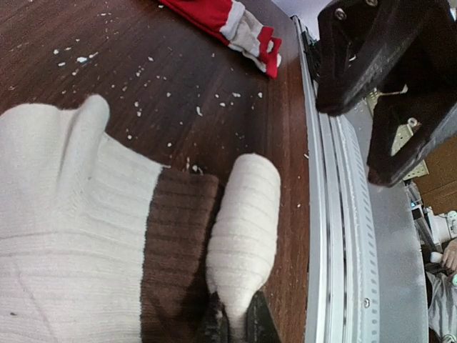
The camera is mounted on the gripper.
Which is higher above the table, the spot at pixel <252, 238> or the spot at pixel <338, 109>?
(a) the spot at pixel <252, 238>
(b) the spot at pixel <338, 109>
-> (b)
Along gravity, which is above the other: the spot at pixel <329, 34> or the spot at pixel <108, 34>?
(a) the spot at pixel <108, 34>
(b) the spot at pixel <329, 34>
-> (b)
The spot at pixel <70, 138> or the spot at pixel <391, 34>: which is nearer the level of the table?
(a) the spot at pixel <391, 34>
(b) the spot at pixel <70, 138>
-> (b)
